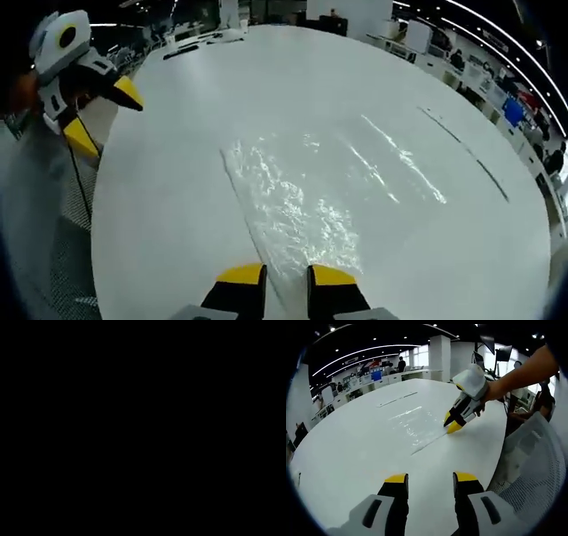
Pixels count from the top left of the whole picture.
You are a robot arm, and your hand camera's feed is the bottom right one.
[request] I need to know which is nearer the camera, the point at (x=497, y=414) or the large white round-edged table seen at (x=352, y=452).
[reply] large white round-edged table seen at (x=352, y=452)
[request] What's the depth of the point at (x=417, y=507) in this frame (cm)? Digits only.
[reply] 13.0
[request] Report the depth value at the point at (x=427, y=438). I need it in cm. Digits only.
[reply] 27.4
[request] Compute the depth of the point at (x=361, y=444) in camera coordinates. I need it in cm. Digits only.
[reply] 25.3
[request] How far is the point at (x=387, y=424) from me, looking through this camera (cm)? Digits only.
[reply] 33.3
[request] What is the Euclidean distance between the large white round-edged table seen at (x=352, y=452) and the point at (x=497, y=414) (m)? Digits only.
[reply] 0.638
